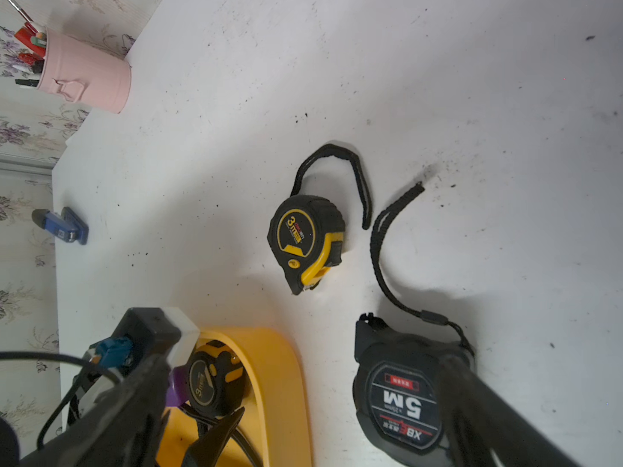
Is the separation between the yellow-and-black tape measure at (306,232) and the tool tip below 30 centimeters?
[a] No [b] Yes
Answer: b
